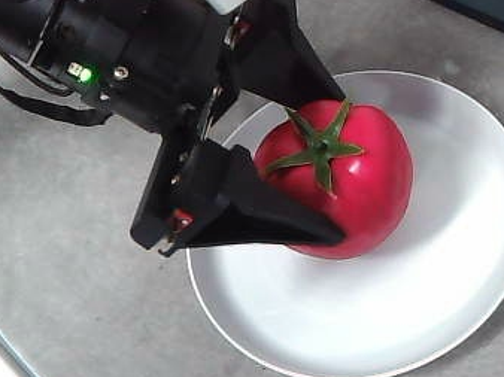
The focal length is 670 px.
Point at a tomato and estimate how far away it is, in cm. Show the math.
Pixel: (340, 157)
Opposite edges: (309, 105), (373, 248)
Size in pixels = √((373 - 309)² + (248 - 105)²) = 157 px
True size ≈ 7.7 cm
Distance from the camera = focal length × true size / size in pixels = 670 × 7.7 / 157 = 32.9 cm
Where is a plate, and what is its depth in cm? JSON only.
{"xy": [373, 316], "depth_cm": 35.0}
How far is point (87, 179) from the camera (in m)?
0.460
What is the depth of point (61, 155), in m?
0.478
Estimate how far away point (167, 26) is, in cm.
26.3
